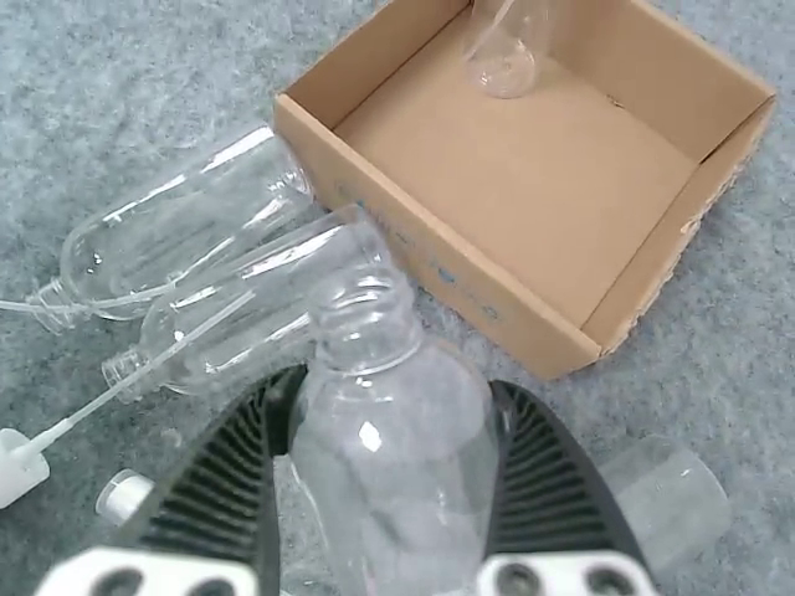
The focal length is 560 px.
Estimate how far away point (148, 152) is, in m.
0.26
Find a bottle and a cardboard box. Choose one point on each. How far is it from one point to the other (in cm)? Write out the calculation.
Bottle: pixel (393, 422), depth: about 11.7 cm
Cardboard box: pixel (544, 211), depth: about 27.6 cm
Difference in the image plane: about 9.8 cm
Depth difference = 27.6 - 11.7 = 15.9 cm
Distance = sqrt(difference in the image plane^2 + depth difference^2) = sqrt(9.8^2 + 15.9^2) = 18.7 cm
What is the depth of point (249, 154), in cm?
26.8
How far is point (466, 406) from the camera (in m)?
0.12
